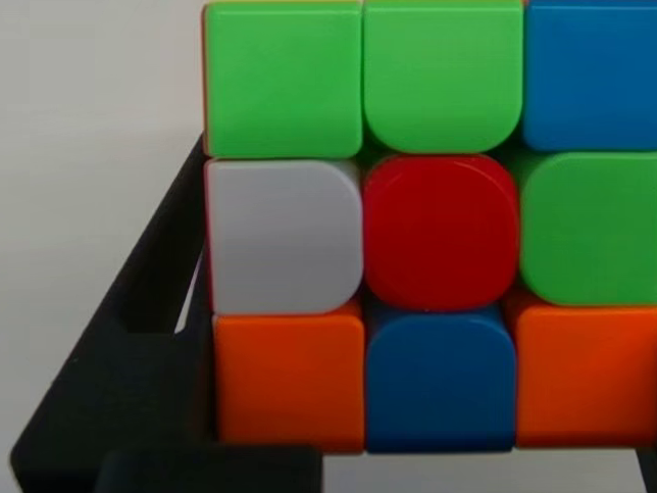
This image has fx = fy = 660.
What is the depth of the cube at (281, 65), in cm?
7.9
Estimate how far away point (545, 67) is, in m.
0.079
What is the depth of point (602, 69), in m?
0.079
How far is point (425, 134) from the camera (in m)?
0.080
